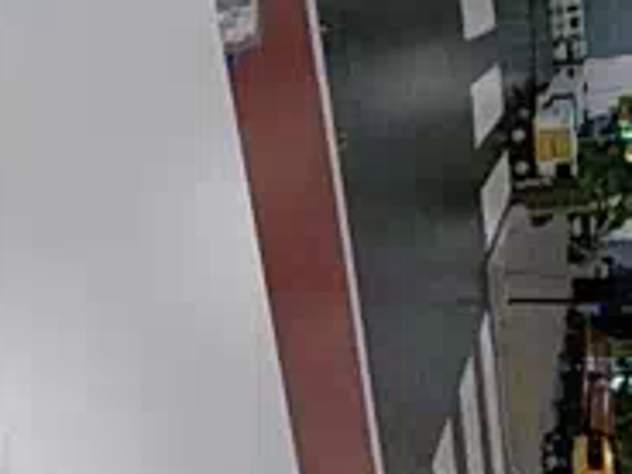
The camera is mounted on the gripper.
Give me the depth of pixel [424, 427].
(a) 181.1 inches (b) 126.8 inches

a

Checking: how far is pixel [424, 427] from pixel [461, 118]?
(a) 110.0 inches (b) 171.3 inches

a

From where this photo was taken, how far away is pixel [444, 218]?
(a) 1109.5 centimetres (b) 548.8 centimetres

b

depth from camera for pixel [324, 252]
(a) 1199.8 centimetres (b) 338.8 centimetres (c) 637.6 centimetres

b

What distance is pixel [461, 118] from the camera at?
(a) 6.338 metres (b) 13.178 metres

a

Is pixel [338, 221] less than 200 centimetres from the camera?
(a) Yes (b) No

b

